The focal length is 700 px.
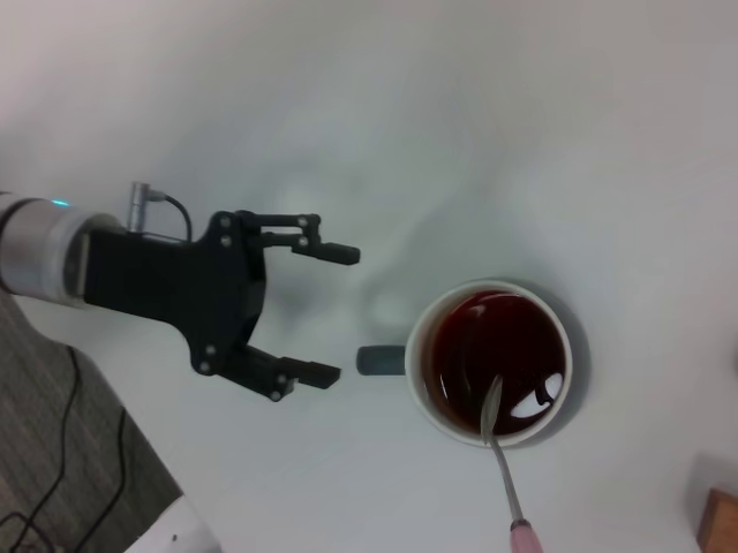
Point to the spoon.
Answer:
(502, 462)

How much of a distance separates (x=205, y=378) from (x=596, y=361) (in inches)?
9.84

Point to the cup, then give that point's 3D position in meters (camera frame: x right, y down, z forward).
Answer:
(495, 363), at (0.066, 0.047, 0.388)

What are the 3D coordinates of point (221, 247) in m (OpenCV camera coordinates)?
(-0.081, -0.016, 0.366)

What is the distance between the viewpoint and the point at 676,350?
1.254 ft

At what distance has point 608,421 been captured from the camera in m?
0.389

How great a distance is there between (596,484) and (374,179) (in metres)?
0.223

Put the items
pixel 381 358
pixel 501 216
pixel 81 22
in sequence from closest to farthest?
pixel 381 358
pixel 501 216
pixel 81 22

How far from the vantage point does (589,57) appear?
413 mm

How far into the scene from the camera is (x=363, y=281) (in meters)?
0.441

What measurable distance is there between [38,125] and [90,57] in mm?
65

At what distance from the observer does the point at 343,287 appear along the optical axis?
17.52 inches

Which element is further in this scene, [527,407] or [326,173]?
[326,173]

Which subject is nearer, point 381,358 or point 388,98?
point 381,358

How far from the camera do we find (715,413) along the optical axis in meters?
0.373

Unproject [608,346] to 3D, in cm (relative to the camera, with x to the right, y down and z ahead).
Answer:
(12.9, 3.8, 39.3)

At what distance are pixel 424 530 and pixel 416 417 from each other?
0.065 m

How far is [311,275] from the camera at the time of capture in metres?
0.452

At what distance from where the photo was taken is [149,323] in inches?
19.17
